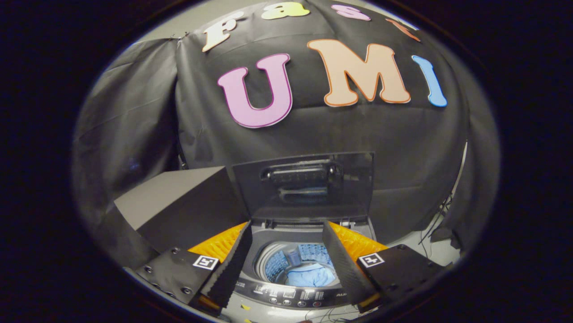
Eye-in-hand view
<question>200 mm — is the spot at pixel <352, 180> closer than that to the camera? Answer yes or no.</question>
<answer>No.</answer>
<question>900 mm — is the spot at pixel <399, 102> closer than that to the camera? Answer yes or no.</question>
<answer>Yes.</answer>
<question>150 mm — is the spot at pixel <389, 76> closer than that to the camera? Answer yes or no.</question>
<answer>No.</answer>
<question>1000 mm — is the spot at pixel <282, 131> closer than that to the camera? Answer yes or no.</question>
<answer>Yes.</answer>
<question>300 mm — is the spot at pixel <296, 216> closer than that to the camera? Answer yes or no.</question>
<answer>No.</answer>
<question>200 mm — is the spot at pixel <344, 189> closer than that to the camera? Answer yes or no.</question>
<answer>No.</answer>
